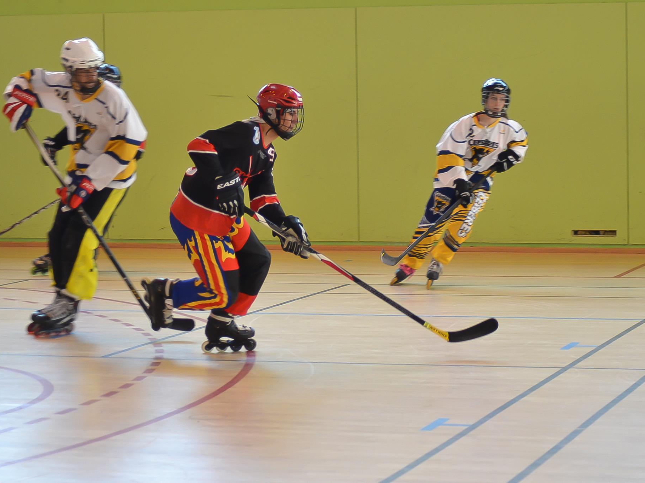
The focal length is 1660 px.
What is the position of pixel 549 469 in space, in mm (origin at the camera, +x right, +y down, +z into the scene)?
(596, 602, 4368)

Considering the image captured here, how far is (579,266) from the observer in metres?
13.8

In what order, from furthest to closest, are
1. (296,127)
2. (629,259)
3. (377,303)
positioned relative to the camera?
(629,259) → (377,303) → (296,127)

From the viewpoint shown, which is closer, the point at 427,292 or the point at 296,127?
the point at 296,127

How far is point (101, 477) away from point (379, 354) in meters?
3.04

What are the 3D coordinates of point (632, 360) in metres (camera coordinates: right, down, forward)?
(1.28, 0.49, 6.85)

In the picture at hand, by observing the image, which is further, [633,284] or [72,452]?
[633,284]

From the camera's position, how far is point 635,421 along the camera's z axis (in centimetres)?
520

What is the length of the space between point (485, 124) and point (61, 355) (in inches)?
199

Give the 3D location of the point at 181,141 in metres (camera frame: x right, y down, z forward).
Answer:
(-1.45, -1.03, 17.05)

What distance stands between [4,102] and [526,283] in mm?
7812

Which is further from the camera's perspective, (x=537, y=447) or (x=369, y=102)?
(x=369, y=102)

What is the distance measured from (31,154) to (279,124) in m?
10.9

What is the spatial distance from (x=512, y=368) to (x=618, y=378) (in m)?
0.54

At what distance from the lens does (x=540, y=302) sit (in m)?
10.1

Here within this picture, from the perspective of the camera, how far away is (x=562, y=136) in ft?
51.3

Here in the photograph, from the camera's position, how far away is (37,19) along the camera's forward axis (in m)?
17.4

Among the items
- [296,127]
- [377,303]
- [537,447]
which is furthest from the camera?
[377,303]

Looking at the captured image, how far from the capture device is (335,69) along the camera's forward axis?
16.4 meters

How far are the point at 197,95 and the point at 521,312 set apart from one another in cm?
818

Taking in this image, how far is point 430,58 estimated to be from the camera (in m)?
16.0

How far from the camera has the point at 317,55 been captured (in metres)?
16.5

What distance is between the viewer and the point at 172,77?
1703 cm
